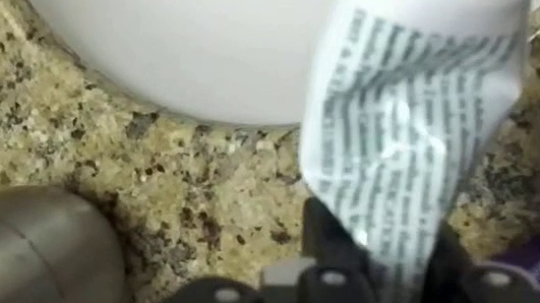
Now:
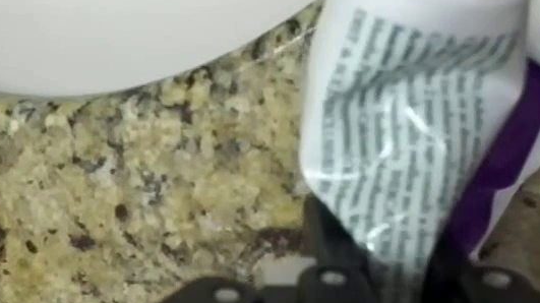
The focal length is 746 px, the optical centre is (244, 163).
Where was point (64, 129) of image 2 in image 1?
[271, 151]
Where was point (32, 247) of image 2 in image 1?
[241, 240]
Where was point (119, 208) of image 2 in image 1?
hidden
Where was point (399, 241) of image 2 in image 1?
moved
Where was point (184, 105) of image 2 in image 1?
hidden
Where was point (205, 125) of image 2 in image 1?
hidden
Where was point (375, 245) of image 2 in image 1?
moved
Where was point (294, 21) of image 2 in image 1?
hidden
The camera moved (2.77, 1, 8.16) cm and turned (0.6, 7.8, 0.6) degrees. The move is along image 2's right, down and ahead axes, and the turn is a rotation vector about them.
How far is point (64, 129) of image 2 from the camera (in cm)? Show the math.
In image 1: (271, 151)
Lens distortion: small
With the camera's turn undone = (271, 151) rotated by (-0.6, -7.8, -0.6) degrees = (169, 159)
Shift in x = 169 - 64 = 105 px
Pixels from centre = 169 - 244 = -75 px
Depth = (focal length * move right - pixels from centre * move ahead) / shift = (746 * 2.77 - (-75) * 8.16) / 105 = (2066.42 - (-612)) / 105 = 2678.42 / 105 = 25.5 cm
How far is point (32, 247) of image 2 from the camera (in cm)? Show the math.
In image 1: (241, 240)
Lens distortion: small
With the camera's turn undone = (241, 240) rotated by (-0.6, -7.8, -0.6) degrees = (140, 249)
Shift in x = 140 - 32 = 108 px
Pixels from centre = 140 - 244 = -104 px
Depth = (focal length * move right - pixels from centre * move ahead) / shift = (746 * 2.77 - (-104) * 8.16) / 108 = (2066.42 - (-848.64)) / 108 = 2915.06 / 108 = 27.0 cm
